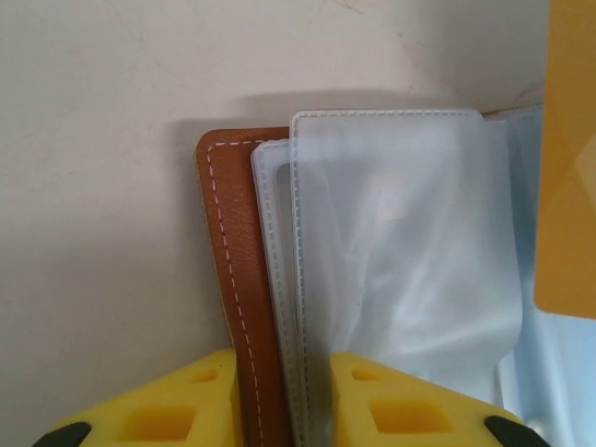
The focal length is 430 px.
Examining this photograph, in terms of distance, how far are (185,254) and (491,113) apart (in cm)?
9.9

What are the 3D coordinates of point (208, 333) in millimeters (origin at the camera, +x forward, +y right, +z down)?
(97, -20, 25)

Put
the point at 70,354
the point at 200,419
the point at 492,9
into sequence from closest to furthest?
the point at 200,419 < the point at 70,354 < the point at 492,9

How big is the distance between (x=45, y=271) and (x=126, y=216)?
19mm

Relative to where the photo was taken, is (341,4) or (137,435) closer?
(137,435)

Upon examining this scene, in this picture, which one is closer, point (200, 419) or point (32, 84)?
point (200, 419)

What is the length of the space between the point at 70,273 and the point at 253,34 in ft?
0.23

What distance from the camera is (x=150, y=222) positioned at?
9.4cm

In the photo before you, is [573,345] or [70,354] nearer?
[70,354]

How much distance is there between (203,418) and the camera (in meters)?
0.07

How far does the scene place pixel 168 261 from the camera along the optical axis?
95 millimetres

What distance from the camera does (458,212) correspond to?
10.5 cm

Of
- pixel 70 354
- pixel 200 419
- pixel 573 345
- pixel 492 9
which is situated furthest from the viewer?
pixel 492 9

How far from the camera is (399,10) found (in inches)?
4.83

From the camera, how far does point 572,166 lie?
8.9 cm

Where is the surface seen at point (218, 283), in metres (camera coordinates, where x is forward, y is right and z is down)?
(0.091, -0.017, 0.013)

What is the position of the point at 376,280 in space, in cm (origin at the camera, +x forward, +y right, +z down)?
(9.7, 1.7, 1.3)

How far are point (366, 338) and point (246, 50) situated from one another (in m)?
0.07

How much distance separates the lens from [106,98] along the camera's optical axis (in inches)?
3.64

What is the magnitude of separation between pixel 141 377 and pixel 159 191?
0.04 meters

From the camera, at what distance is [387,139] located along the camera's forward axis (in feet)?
0.32

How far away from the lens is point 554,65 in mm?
89
